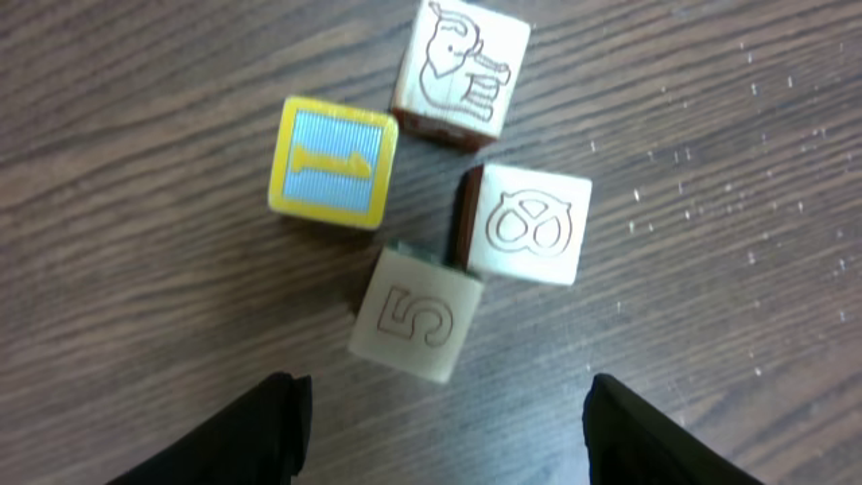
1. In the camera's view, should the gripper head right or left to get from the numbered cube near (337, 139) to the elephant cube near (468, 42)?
right
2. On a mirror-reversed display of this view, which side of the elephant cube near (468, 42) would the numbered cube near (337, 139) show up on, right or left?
right
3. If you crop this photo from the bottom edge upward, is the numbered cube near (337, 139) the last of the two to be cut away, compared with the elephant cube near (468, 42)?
no
